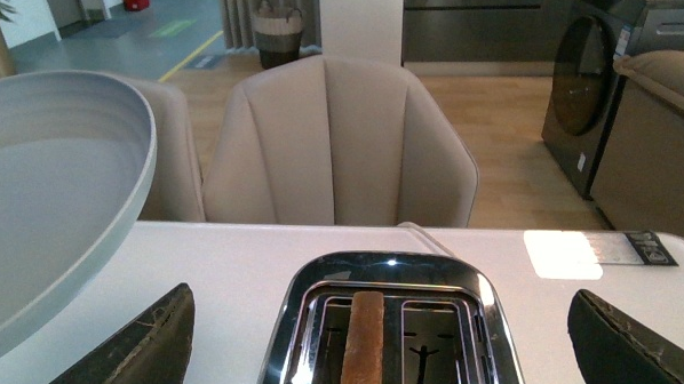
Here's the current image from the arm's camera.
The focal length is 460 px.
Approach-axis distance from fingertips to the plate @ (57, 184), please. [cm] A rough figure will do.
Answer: 14 centimeters in the pointing direction.
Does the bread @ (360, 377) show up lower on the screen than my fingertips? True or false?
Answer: True.
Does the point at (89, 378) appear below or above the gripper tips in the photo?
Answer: The point at (89, 378) appears below the gripper tips in the photo.
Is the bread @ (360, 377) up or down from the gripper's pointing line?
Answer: Shift down.
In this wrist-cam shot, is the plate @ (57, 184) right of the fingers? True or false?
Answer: False.
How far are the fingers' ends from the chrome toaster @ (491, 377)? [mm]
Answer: Estimated at 190 millimeters.
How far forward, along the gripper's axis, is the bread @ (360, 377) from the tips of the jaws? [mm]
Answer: Approx. 63 millimeters.
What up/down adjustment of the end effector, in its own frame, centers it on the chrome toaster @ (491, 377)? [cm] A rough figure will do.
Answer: It's 15 centimeters down.
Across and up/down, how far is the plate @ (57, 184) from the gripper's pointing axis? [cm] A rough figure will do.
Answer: Shift 17 centimeters left and 5 centimeters down.
